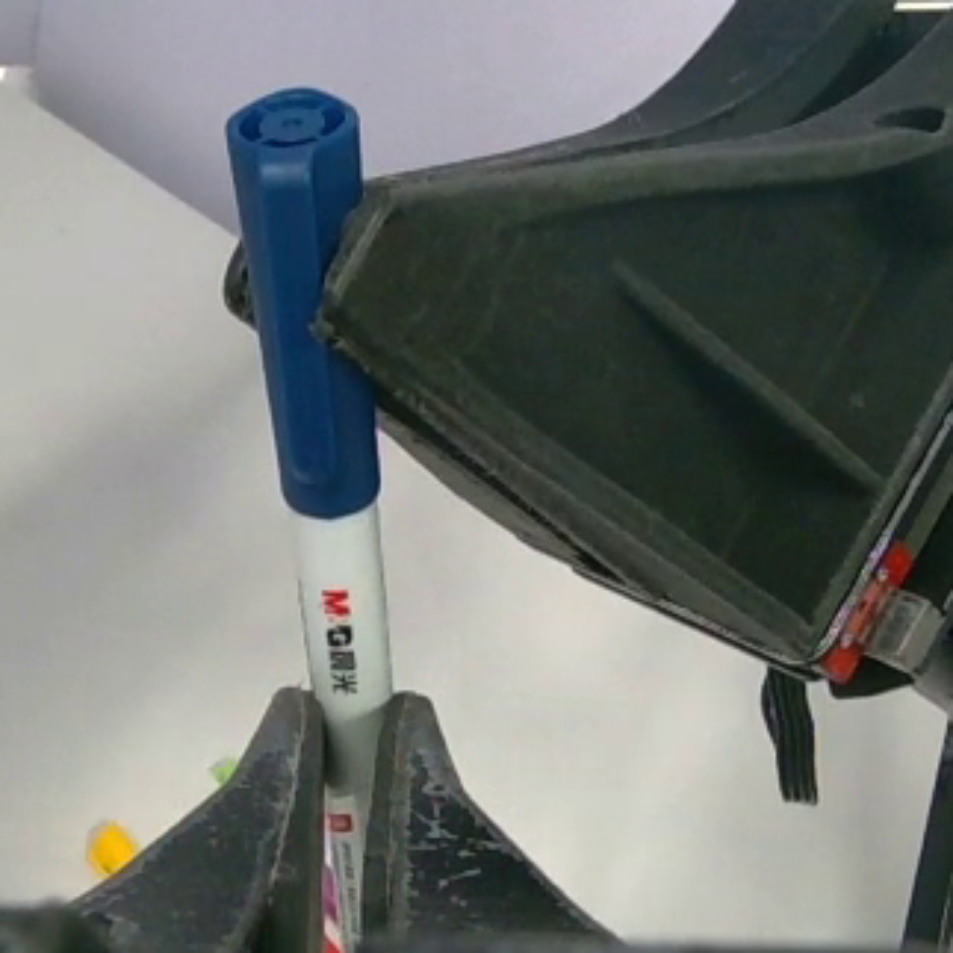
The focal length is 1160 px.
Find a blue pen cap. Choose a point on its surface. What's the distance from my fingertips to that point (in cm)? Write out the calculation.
Where the fingertips would meet: at (422, 732), depth ≈ 14.9 cm
Blue pen cap: at (293, 137), depth ≈ 10.6 cm
Forward = object depth - fingertip depth = 10.6 - 14.9 = -4.3 cm
Right of the fingertips ≈ -1.2 cm
Down from the fingertips ≈ -6.0 cm
Total distance = sqrt(forward^2 + right^2 + down^2) = sqrt((-4.3)^2 + (-1.2)^2 + (-6.0)^2) = 7.5 cm
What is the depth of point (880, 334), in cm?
14.6
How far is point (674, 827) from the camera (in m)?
0.507
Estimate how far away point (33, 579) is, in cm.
46.8
